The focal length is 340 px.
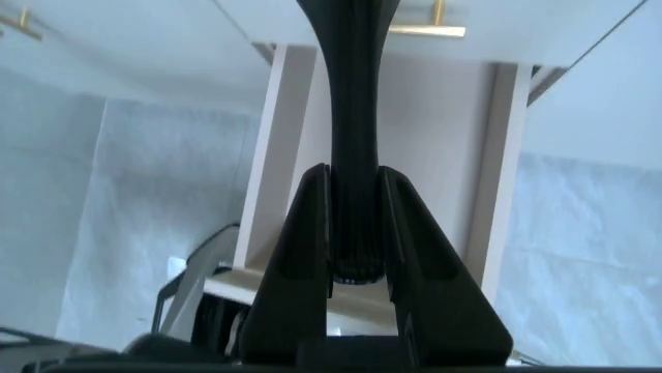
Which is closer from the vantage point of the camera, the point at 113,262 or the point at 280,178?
the point at 280,178

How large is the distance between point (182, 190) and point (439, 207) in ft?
2.75

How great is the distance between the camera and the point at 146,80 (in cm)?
74.9

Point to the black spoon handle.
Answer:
(352, 123)

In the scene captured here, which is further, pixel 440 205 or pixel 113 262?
pixel 113 262

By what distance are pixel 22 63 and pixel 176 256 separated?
0.64m

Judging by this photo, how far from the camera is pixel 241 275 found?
48.0 centimetres

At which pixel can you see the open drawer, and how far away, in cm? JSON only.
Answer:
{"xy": [415, 155], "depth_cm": 58.6}

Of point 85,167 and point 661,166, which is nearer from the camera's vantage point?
point 661,166

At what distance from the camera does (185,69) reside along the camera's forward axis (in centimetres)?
61.5

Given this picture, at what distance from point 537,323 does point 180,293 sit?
865 millimetres

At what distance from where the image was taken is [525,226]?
827 millimetres

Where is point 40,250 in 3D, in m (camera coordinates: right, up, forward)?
(-0.928, -0.205, 1.081)

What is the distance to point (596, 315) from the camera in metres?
0.77

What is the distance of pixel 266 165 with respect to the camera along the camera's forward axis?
0.53 meters

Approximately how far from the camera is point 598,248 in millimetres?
784

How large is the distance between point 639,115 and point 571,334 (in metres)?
0.54

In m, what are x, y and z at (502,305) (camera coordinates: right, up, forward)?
(0.428, -0.294, 0.835)

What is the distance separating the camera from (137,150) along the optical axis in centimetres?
112.7
